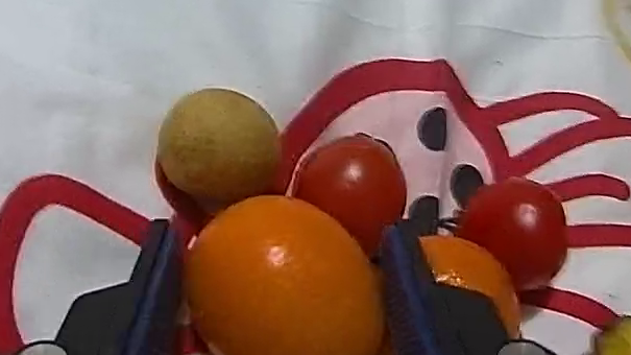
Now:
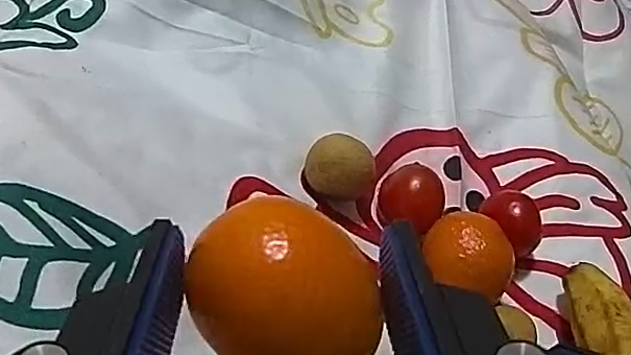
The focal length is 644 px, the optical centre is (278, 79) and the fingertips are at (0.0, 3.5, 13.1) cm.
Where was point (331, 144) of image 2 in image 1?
[196, 114]
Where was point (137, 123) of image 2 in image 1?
out of view
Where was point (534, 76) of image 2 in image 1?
out of view
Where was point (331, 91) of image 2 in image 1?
[234, 3]
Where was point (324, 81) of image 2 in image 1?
out of view
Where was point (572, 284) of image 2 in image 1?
[605, 351]
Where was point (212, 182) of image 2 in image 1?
out of view
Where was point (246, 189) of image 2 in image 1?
[34, 200]
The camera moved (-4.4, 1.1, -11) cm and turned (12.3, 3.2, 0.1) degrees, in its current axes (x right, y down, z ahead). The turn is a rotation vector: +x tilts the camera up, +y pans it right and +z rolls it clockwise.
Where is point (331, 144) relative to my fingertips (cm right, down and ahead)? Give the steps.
In image 1: (196, 114)
Lens distortion: small
Without the rotation = (196, 114) rotated by (-12.3, -3.2, -0.1) degrees = (156, 258)
Parallax in x = 156 - 331 = -175 px
Pixels from centre = 156 - 278 = -122 px
Depth = (focal length * move right - pixels from centre * move ahead) / parallax = (644 * (-4.4) - (-122) * (-11)) / (-175) = (-2833.6 - 1342) / (-175) = -4175.6 / (-175) = 23.9 cm
Right of the camera = (x - centre x) * depth / focal length = (331 - 278) * 23.9 / 644 = 2.0 cm
Down from the camera = (y - centre y) * depth / focal length = (144 - 79) * 23.9 / 644 = 2.4 cm
From the fingertips = (right, down, depth) - fingertips = (2.0, 2.4, 23.9) - (0.0, 3.5, 13.1) = (2.0, -1.1, 10.8) cm
Between the fingers? no
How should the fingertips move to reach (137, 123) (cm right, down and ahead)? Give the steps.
In image 1: out of view, so can't triangulate
Depth by eye ~ 21.6 cm
Right of the camera = (x - centre x) * depth / focal length = (137 - 278) * 21.6 / 644 = -4.7 cm
Down from the camera = (y - centre y) * depth / focal length = (123 - 79) * 21.6 / 644 = 1.5 cm
From the fingertips = (right, down, depth) - fingertips = (-4.7, 1.5, 21.6) - (0.0, 3.5, 13.1) = (-4.7, -2.0, 8.5) cm
Between the fingers? no
